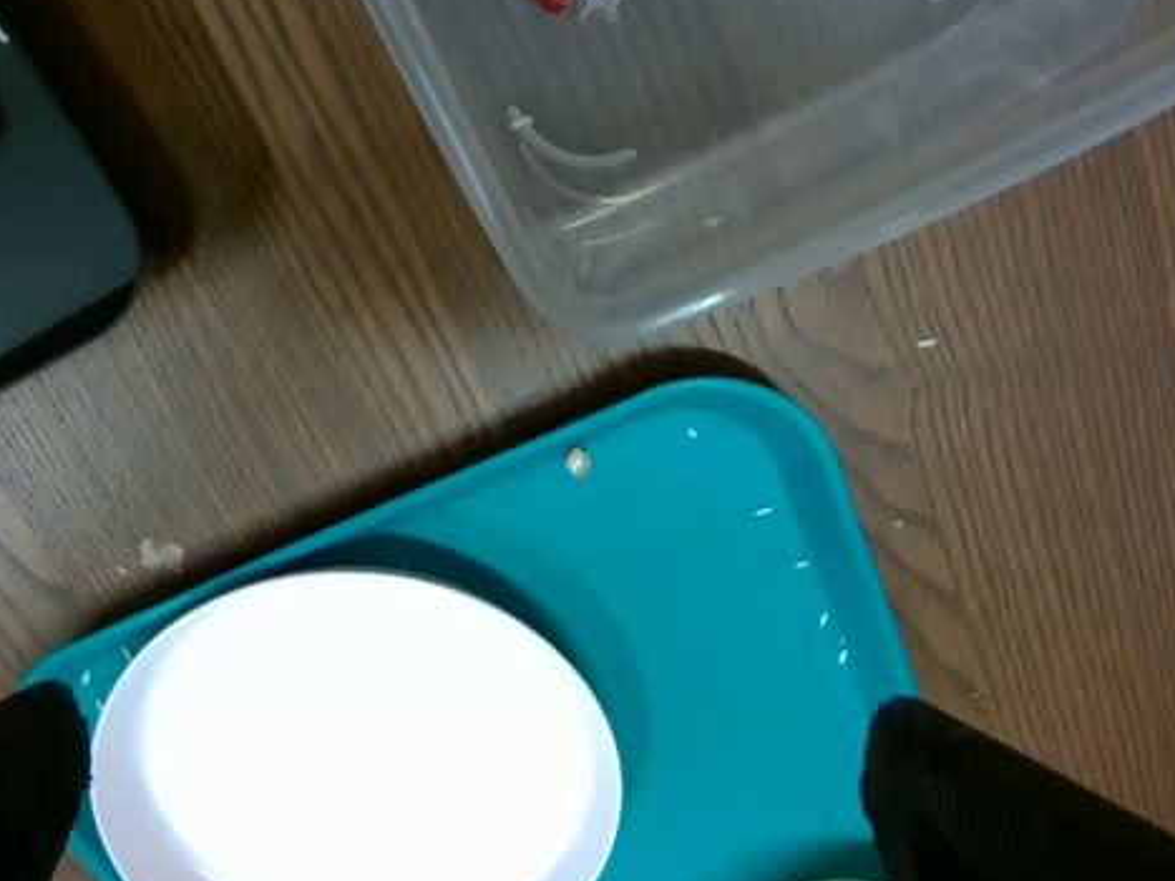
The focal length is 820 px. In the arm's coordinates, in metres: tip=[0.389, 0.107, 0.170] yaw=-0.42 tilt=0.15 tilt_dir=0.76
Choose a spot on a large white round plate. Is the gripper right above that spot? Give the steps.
Large white round plate: at (356, 741)
Going straight down, the gripper lands at: (446, 372)
Offset right in the image ≈ -0.034 m
Offset up in the image ≈ -0.137 m
Image right, in the arm's axes = (cos(yaw), sin(yaw)) = (cos(-0.42), sin(-0.42)) = (0.913, -0.408)
Image up, in the arm's axes = (-sin(yaw), cos(yaw)) = (0.408, 0.913)
Move = offset right × image right + offset up × image up = -0.034 × (0.913, -0.408) + (-0.137) × (0.408, 0.913) = (-0.087, -0.111) m
Goal = tip + move = (0.389, 0.107) + (-0.087, -0.111) = (0.302, -0.004) m
Distance to move = √((-0.087)² + (-0.111)²) = 0.141 m
Lined up (within 0.02 m)? 0.141 ≥ 0.02, so no
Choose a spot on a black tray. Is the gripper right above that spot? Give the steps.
Black tray: at (13, 212)
Going straight down, the gripper lands at: (446, 372)
Offset right in the image ≈ -0.127 m
Offset up in the image ≈ 0.049 m
Image right, in the arm's axes = (cos(yaw), sin(yaw)) = (cos(-0.42), sin(-0.42)) = (0.913, -0.408)
Image up, in the arm's axes = (-sin(yaw), cos(yaw)) = (0.408, 0.913)
Move = offset right × image right + offset up × image up = -0.127 × (0.913, -0.408) + 0.049 × (0.408, 0.913) = (-0.096, 0.097) m
Goal = tip + move = (0.389, 0.107) + (-0.096, 0.097) = (0.293, 0.204) m
Distance to move = √((-0.096)² + 0.097²) = 0.136 m
Lined up (within 0.02 m)? 0.136 ≥ 0.02, so no
